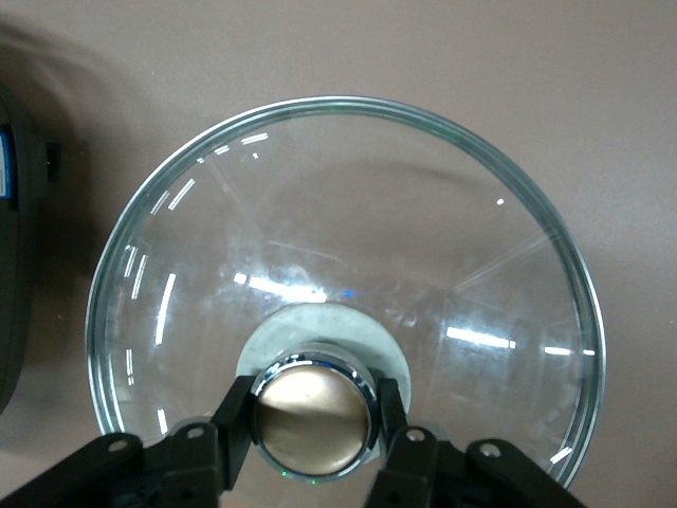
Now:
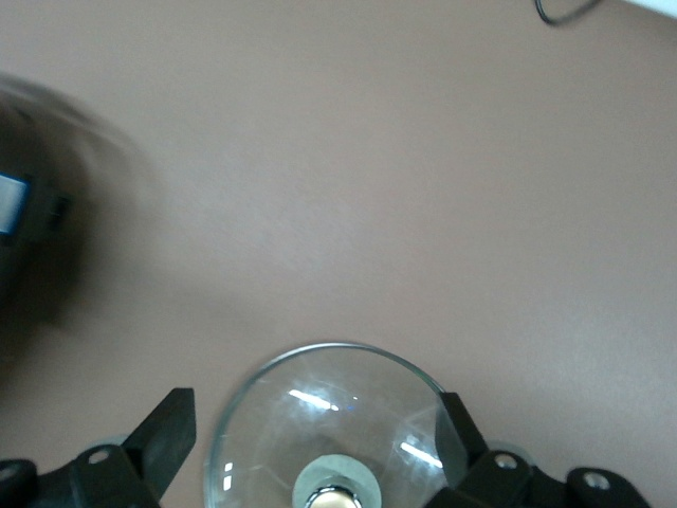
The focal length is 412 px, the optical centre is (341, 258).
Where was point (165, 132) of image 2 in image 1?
[135, 37]
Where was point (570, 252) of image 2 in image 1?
[632, 86]
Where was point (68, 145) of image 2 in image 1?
[29, 77]
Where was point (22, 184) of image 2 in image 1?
[2, 138]
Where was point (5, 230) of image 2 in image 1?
[3, 193]
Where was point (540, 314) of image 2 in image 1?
[598, 165]
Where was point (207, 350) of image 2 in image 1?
hidden
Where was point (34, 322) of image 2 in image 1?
[70, 278]
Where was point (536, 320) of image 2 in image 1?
[595, 172]
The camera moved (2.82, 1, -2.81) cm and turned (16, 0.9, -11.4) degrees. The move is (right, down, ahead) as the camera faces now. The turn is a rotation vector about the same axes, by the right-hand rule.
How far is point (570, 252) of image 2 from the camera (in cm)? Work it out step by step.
Match in image 1: (632, 86)
Lens distortion: small
Without the rotation = (632, 86) rotated by (-16, -0.9, 11.4) degrees = (623, 265)
Shift in x = 623 - 570 = 53 px
Pixels from centre = 623 - 341 = 282 px
Depth = (focal length * move right - pixels from centre * move ahead) / shift = (412 * 2.82 - 282 * (-2.81)) / 53 = (1161.84 - (-792.42)) / 53 = 1954.26 / 53 = 36.9 cm
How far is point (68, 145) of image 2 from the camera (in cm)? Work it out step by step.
Match in image 1: (29, 77)
Lens distortion: small
Without the rotation = (29, 77) rotated by (-16, -0.9, 11.4) degrees = (77, 148)
Shift in x = 77 - 68 = 9 px, too small to triangulate
Depth ≈ 41.4 cm
